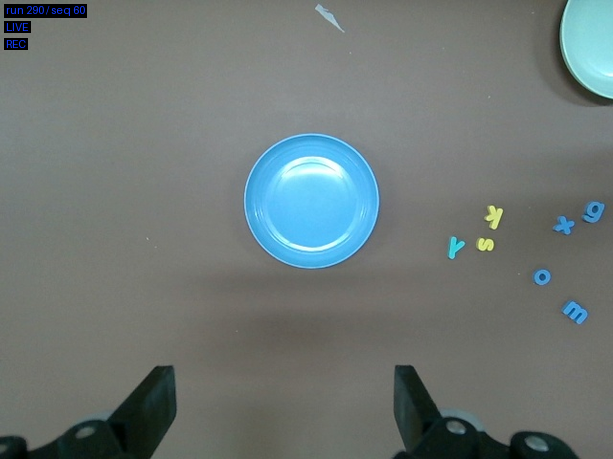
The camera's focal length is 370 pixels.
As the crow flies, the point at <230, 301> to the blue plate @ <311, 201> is 20.3 cm.
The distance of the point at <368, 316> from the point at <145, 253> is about 36.5 cm.
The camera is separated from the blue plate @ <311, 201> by 56.0 cm.
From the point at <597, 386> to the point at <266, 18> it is 78.1 cm.
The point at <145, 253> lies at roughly 57.8 cm from the camera.
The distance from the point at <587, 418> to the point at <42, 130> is 98.5 cm.
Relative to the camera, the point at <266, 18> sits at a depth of 53.5 cm.
